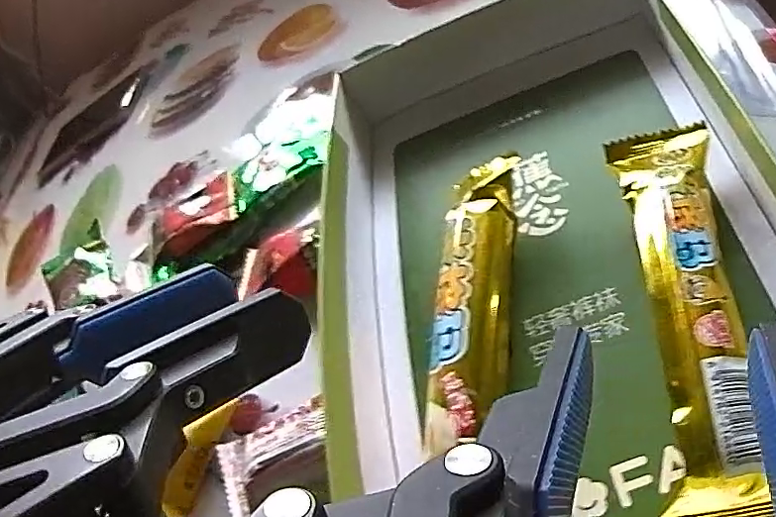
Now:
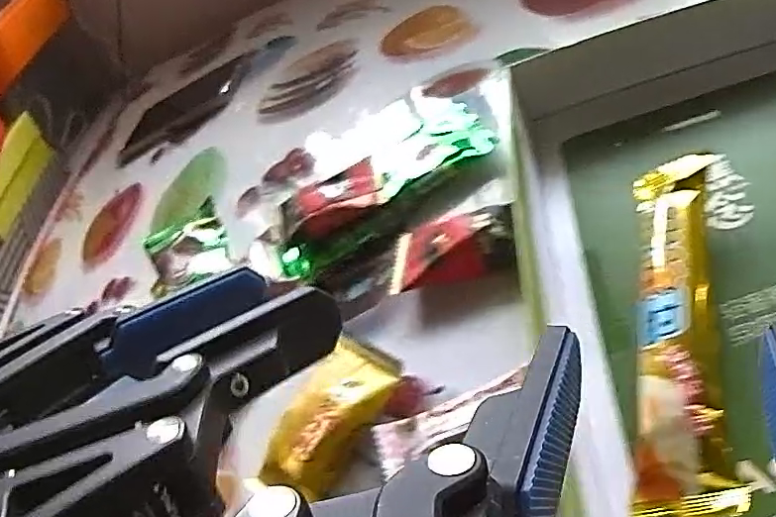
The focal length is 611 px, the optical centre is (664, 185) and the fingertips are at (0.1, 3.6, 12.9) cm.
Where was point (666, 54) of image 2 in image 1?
[502, 45]
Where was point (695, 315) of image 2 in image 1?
[477, 338]
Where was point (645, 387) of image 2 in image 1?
[429, 415]
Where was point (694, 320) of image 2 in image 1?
[474, 343]
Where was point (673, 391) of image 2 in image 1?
[448, 422]
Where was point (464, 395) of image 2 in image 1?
[284, 415]
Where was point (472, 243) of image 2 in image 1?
[300, 258]
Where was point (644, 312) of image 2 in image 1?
[434, 333]
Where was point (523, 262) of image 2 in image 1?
[321, 281]
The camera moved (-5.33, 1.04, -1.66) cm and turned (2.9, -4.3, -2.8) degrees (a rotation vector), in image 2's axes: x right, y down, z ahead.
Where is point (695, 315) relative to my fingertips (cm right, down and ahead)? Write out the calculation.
In image 1: (477, 338)
Lens distortion: small
Without the rotation = (477, 338) rotated by (-2.9, 4.3, 2.8) degrees = (516, 360)
Shift in x = 516 - 695 = -179 px
Pixels from centre = 516 - 664 = -148 px
Depth = (focal length * move right - pixels from centre * move ahead) / shift = (611 * (-5.33) - (-148) * (-1.66)) / (-179) = (-3256.63 - 245.68) / (-179) = -3502.31 / (-179) = 19.6 cm
Right of the camera = (x - centre x) * depth / focal length = (695 - 664) * 19.6 / 611 = 1.0 cm
Down from the camera = (y - centre y) * depth / focal length = (315 - 185) * 19.6 / 611 = 4.2 cm
From the fingertips = (right, down, depth) - fingertips = (1.0, 4.2, 19.6) - (0.1, 3.6, 12.9) = (0.9, 0.6, 6.7) cm
Between the fingers? no
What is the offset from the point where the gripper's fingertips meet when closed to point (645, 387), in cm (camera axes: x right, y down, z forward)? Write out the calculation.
In image 1: (429, 415)
Lens distortion: too large to triangulate
Estimated depth ~ 17.4 cm
Right of the camera ~ -0.6 cm
Down from the camera ~ 6.0 cm
From the fingertips = (right, down, depth) - fingertips = (-0.6, 6.0, 17.4) - (0.1, 3.6, 12.9) = (-0.7, 2.4, 4.5) cm
Between the fingers? no
